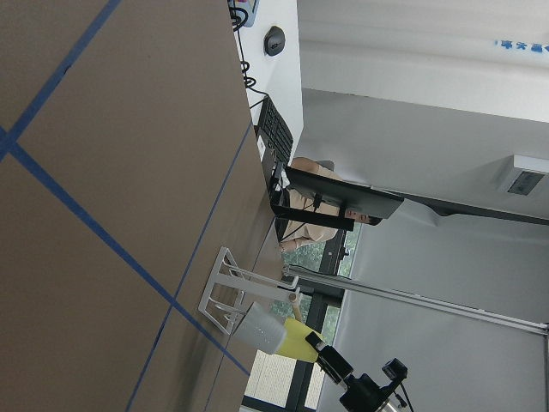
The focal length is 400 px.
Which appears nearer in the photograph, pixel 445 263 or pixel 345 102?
pixel 345 102

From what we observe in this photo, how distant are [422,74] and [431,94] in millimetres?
162

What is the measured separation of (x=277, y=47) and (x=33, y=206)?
37.19 inches

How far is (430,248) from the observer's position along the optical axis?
115.27 inches

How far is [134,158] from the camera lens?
17.98 inches

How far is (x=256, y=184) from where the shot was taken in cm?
94.0

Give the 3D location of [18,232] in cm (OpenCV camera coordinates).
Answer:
(-20.8, 1.9, 32.3)

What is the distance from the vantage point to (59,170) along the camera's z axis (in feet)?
1.154

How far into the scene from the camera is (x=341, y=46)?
8.318ft

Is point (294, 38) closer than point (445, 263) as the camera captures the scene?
Yes

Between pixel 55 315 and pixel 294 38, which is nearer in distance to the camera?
pixel 55 315

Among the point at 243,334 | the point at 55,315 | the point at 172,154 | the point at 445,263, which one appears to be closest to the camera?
the point at 55,315

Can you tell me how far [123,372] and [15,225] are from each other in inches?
11.51

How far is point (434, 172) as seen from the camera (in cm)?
279.5

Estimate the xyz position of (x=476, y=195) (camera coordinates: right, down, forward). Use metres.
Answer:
(1.454, -0.094, 2.877)

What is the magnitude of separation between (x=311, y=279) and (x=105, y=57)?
1168 mm

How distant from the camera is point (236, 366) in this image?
1.110 m

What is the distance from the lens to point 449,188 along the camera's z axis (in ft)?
9.502

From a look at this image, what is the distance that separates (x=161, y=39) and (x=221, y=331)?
0.658 meters

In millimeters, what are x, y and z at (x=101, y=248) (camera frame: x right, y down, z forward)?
(-187, 43, 431)

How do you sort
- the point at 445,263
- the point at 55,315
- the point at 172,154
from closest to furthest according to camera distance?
the point at 55,315
the point at 172,154
the point at 445,263

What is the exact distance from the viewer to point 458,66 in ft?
7.766

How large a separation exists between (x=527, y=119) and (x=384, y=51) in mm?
905
